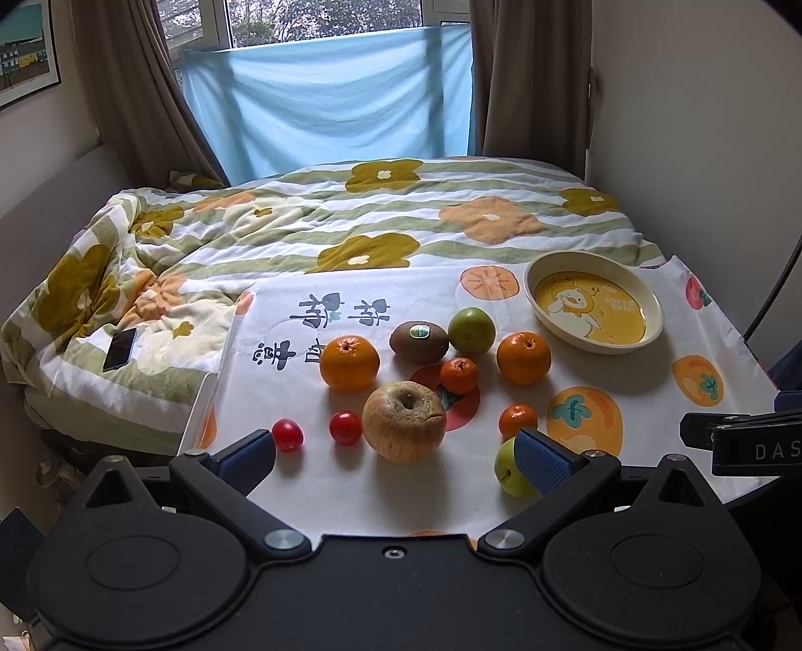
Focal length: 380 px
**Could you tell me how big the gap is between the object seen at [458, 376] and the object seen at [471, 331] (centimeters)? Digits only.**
2

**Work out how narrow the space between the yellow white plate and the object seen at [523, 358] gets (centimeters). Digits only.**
3

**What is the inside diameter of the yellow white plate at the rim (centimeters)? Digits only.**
19

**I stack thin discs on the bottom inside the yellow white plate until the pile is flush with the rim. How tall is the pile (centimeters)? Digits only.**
3

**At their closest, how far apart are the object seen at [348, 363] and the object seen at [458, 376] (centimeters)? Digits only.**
6

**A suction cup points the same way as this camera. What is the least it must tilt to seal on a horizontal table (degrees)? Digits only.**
47

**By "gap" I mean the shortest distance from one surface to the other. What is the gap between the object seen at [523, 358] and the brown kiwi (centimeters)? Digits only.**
5

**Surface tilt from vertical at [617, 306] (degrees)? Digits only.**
87

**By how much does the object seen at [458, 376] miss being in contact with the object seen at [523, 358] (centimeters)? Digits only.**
2

